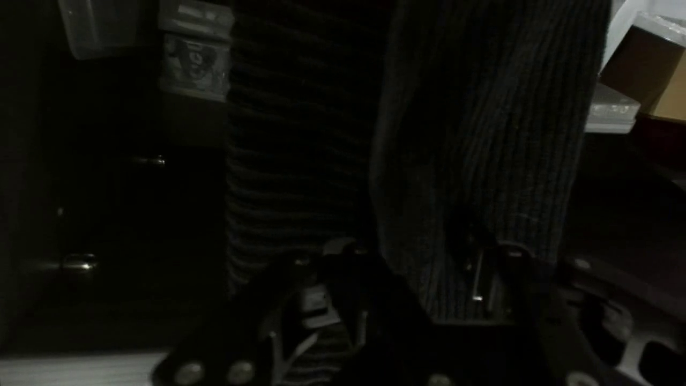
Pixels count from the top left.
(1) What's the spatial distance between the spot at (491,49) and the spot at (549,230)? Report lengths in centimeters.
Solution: 8.2
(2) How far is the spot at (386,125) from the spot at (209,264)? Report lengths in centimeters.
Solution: 14.9
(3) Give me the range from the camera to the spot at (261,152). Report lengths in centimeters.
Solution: 16.3
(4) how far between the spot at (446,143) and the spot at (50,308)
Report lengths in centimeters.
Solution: 20.3
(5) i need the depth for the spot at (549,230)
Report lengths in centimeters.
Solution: 17.3
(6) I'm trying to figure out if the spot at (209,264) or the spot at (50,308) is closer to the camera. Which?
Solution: spot at (50,308)
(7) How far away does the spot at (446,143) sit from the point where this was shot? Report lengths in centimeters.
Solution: 16.4
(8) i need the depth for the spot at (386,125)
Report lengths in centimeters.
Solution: 16.1
